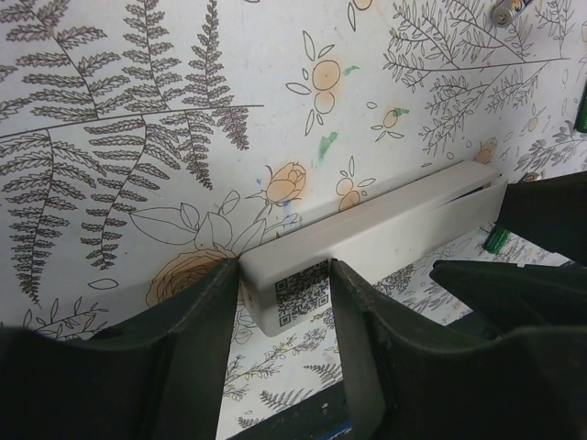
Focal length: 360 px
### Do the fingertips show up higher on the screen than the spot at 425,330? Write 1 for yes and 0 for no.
1.

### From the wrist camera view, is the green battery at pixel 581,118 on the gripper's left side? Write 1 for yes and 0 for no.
0

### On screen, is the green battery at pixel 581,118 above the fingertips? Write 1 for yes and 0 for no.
1.

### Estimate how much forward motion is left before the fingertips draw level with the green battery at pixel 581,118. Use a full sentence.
Ignoring sideways offset, the green battery at pixel 581,118 is ahead of the fingertips along the approach axis by 14.1cm.

